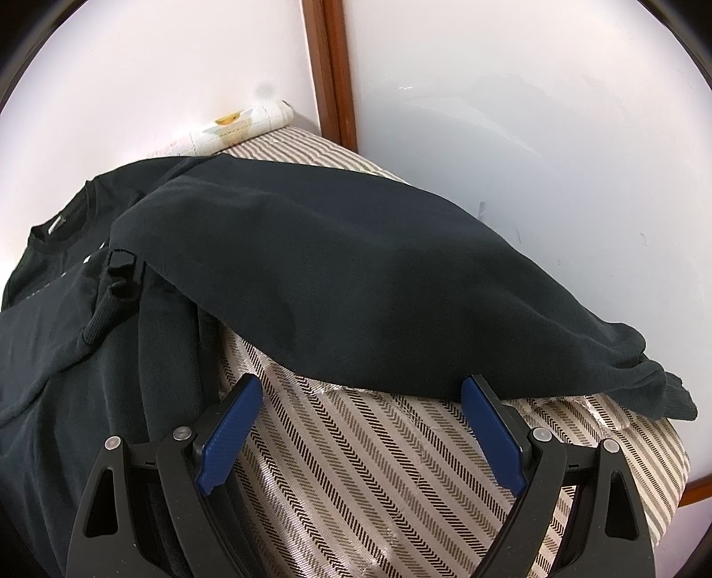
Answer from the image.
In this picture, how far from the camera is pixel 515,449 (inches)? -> 2.4 in
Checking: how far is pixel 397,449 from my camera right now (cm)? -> 10.0 cm
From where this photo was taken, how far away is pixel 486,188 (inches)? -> 11.7 in
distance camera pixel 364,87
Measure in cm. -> 35.6 cm
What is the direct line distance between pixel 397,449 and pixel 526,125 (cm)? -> 30.6 cm
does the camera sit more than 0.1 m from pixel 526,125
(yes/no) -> Yes
